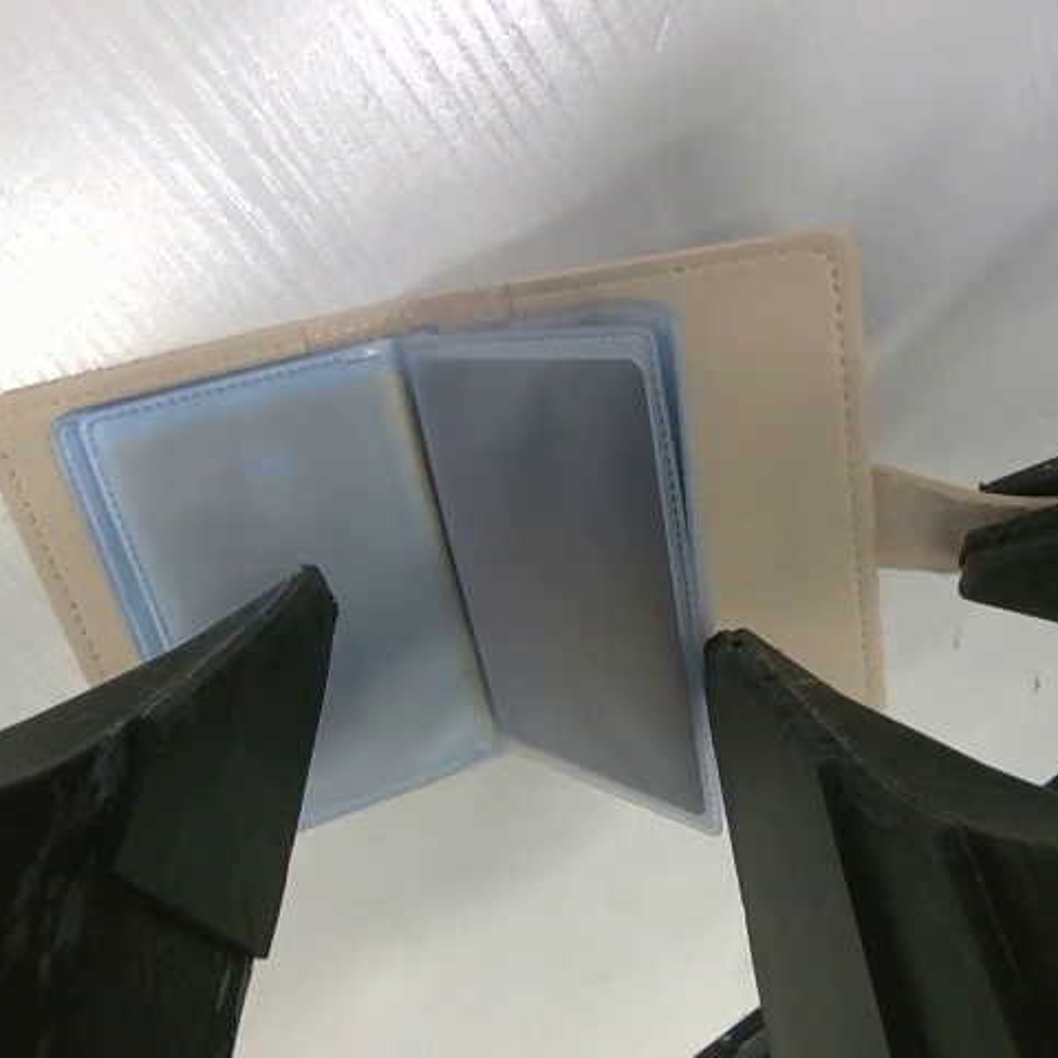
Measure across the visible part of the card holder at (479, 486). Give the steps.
Physical span ≈ 9.4 cm
Edge pixels: (361, 344), (400, 792)
Span in pixels = √((400 − 361)² + (792 − 344)²) = 450 px
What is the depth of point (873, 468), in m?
0.154
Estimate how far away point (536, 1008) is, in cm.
23.0
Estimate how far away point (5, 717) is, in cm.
16.8
